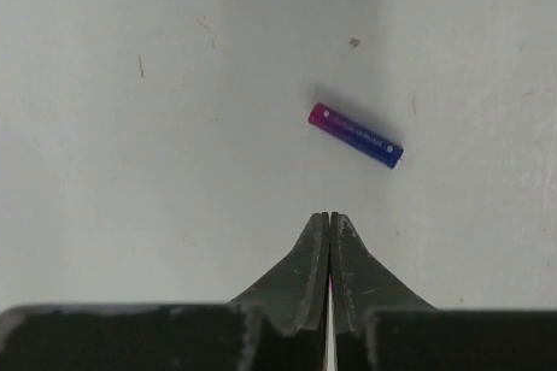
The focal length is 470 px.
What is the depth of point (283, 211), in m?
0.225
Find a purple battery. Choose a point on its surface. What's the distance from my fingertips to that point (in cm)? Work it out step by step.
Where the fingertips would meet: pixel (330, 226), depth ≈ 14.9 cm
Purple battery: pixel (324, 118), depth ≈ 20.6 cm
Forward = object depth − fingertip depth = 20.6 − 14.9 = 5.7 cm
Right of the fingertips ≈ -0.3 cm
Down from the fingertips ≈ -4.1 cm
Distance = √(forward² + right² + down²) = √(5.7² + (-0.3)² + (-4.1)²) = 7.0 cm
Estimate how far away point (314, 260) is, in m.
0.103
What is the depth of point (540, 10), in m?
0.181
